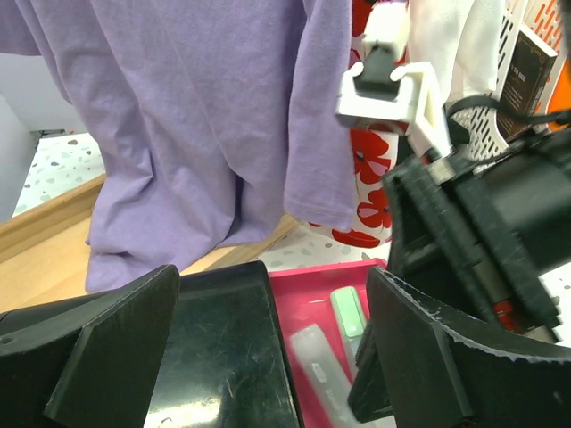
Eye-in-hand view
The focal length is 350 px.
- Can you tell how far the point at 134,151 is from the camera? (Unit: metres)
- 0.419 metres
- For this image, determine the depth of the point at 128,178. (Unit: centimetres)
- 44.4 centimetres
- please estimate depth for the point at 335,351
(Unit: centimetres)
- 27.3 centimetres
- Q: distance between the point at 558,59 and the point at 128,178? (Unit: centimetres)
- 61.9 centimetres
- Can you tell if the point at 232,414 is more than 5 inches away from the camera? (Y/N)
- Y
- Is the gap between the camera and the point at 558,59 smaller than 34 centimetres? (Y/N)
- N
